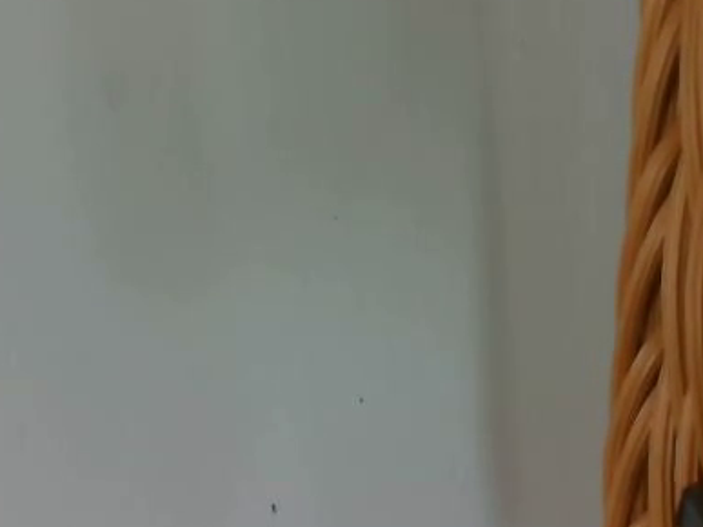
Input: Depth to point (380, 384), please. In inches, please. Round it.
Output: 9 inches
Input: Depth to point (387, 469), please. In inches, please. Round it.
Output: 10 inches
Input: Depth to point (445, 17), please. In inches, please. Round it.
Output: 9 inches
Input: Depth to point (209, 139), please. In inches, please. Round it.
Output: 9 inches
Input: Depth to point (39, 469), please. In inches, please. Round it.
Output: 8 inches
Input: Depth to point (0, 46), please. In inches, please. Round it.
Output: 8 inches
